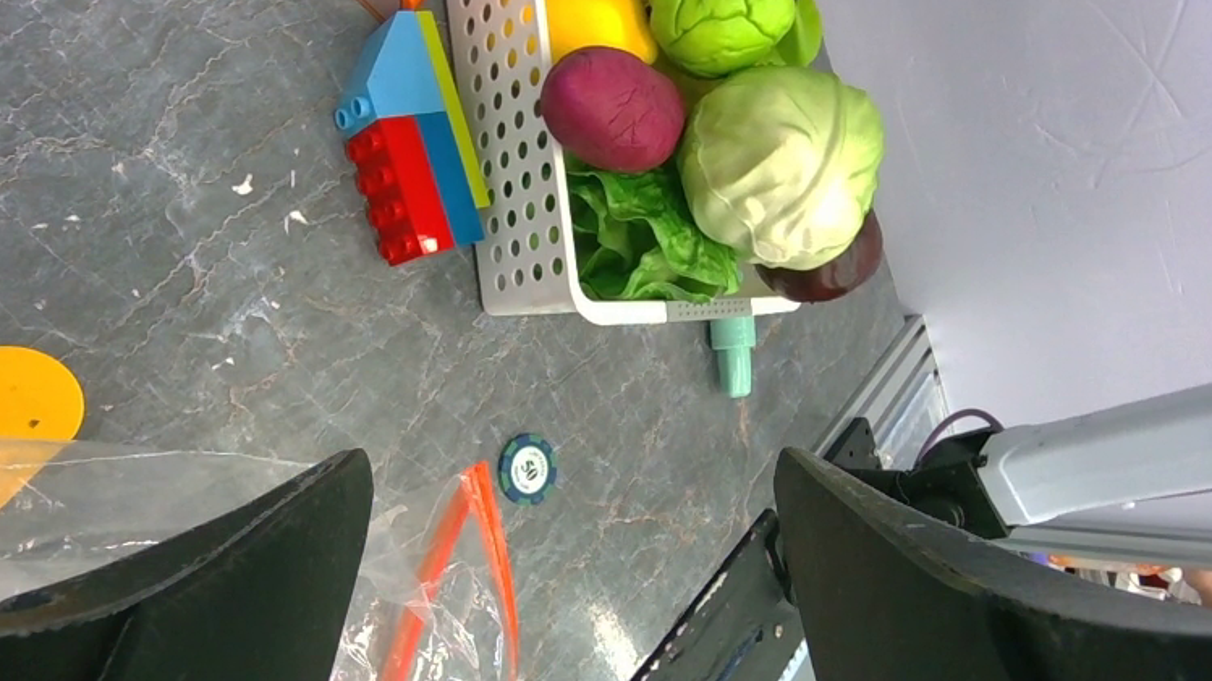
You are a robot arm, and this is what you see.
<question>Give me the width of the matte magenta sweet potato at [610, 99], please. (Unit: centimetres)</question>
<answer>4.6</answer>
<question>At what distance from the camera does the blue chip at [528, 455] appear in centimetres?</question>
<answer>39.5</answer>
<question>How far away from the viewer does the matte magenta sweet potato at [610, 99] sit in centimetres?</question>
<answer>27.6</answer>
